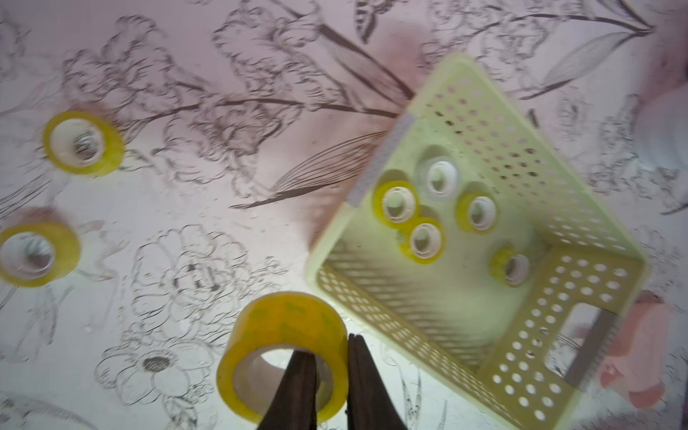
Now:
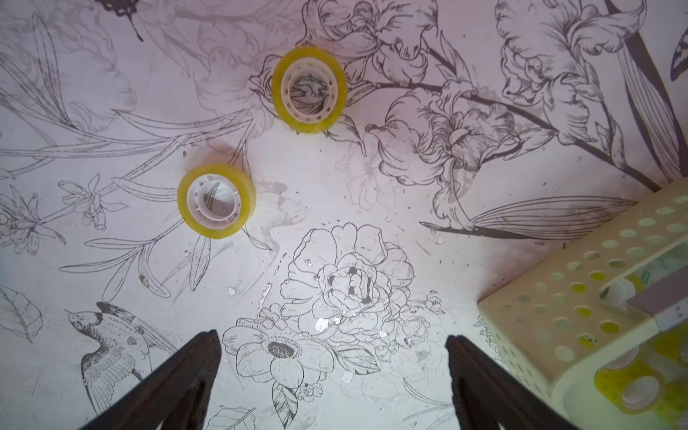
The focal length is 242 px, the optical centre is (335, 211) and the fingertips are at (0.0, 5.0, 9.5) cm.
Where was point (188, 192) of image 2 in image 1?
[2, 257]
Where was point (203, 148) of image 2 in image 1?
[14, 218]
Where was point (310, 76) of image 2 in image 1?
[88, 132]
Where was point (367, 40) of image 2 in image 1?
[124, 92]
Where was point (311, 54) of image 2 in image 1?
[70, 117]
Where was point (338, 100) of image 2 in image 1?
[106, 141]
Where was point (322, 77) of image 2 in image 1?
[91, 129]
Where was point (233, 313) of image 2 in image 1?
[97, 348]
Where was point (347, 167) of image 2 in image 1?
[149, 187]
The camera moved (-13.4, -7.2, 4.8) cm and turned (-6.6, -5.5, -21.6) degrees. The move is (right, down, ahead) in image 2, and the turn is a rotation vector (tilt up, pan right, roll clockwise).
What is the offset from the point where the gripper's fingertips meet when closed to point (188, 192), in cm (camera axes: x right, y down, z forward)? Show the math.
Match in image 1: (2, 257)
Lens distortion: small
Corrected for the turn = (2, 257) rotated by (6.6, 5.5, 21.6) degrees = (68, 117)
Shift in x = 68 - 188 = -120 px
Pixels from centre = 68 - 335 = -267 px
Depth = (focal length × move right - pixels from centre × move ahead) / shift = (242 × (-13.4) - (-267) × 4.8) / (-120) = (-3242.8 - (-1281.6)) / (-120) = -1961.2 / (-120) = 16.3 cm
Right of the camera = (x - centre x) × depth / focal length = (188 - 335) × 16.3 / 242 = -9.9 cm
Down from the camera = (y - centre y) × depth / focal length = (192 - 211) × 16.3 / 242 = -1.3 cm
From the fingertips = (right, down, depth) - fingertips = (-9.9, -1.3, 16.3) - (0.0, 5.0, 9.5) = (-9.9, -6.3, 6.8) cm
Between the fingers? no
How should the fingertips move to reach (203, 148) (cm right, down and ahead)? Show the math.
Match in image 1: (14, 218)
Lens distortion: small
Corrected for the turn = (14, 218) rotated by (6.6, 5.5, 21.6) degrees = (85, 86)
Shift in x = 85 - 203 = -118 px
Pixels from centre = 85 - 335 = -250 px
Depth = (focal length × move right - pixels from centre × move ahead) / shift = (242 × (-13.4) - (-250) × 4.8) / (-118) = (-3242.8 - (-1200)) / (-118) = -2042.8 / (-118) = 17.3 cm
Right of the camera ≈ -9.4 cm
Down from the camera ≈ -4.2 cm
From the fingertips = (right, down, depth) - fingertips = (-9.4, -4.2, 17.3) - (0.0, 5.0, 9.5) = (-9.4, -9.2, 7.8) cm
Between the fingers? no
